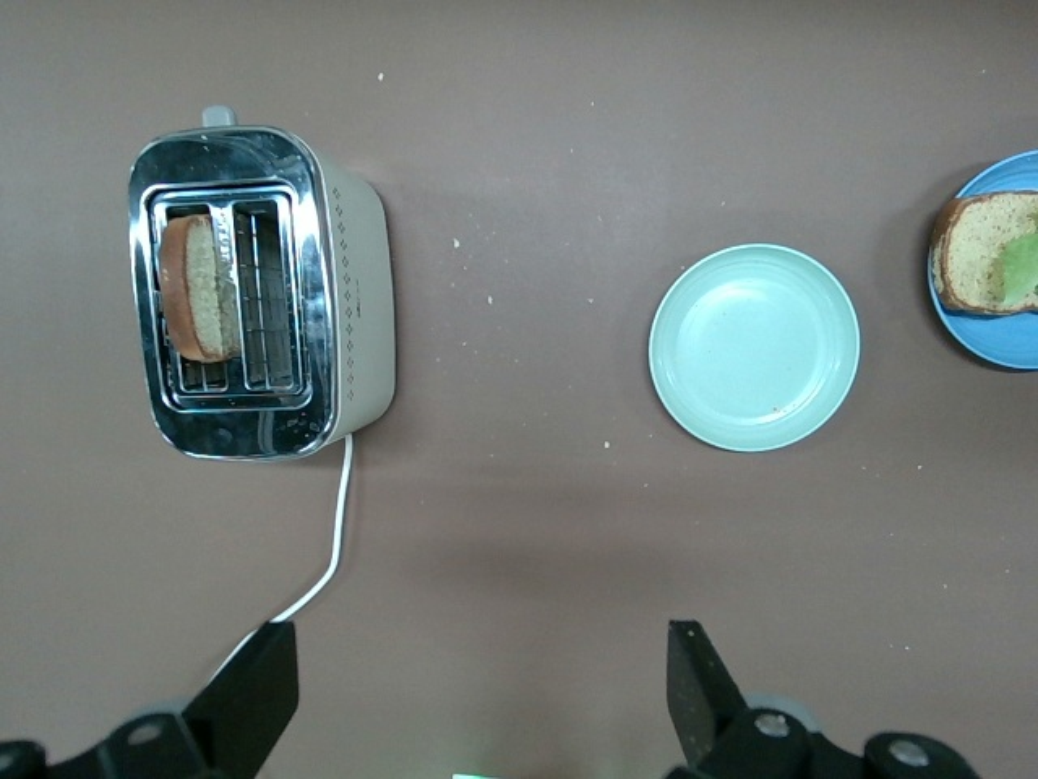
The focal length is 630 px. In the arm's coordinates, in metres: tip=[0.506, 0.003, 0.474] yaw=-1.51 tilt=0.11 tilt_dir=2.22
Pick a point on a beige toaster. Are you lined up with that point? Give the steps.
Beige toaster: at (261, 292)
Going straight down, the gripper lands at: (556, 388)
Offset right in the picture ≈ -0.220 m
Offset up in the picture ≈ 0.097 m
Picture right, in the arm's axes = (cos(yaw), sin(yaw)) = (cos(-1.51), sin(-1.51)) = (0.061, -0.998)
Picture up, in the arm's axes = (-sin(yaw), cos(yaw)) = (0.998, 0.061)
Move = offset right × picture right + offset up × picture up = -0.220 × (0.061, -0.998) + 0.097 × (0.998, 0.061) = (0.083, 0.225) m
Target = tip + move = (0.506, 0.003) + (0.083, 0.225) = (0.589, 0.228) m
Distance to move = √(0.083² + 0.225²) = 0.240 m
Lined up (within 0.02 m)? 0.240 ≥ 0.02, so no
